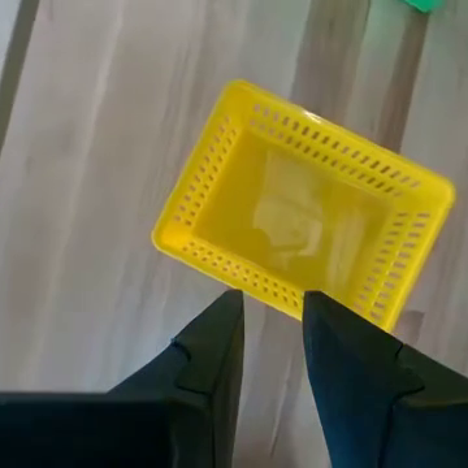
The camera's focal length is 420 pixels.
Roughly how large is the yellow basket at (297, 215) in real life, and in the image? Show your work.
Actual span ≈ 15.4 cm
Opposite edges: (187, 159), (419, 271)
Apparent span = sqrt((419 - 187)^2 + (271 - 159)^2) = 258 px
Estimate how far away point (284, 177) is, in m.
0.308
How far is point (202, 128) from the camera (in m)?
0.310
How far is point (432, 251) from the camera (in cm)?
30.6
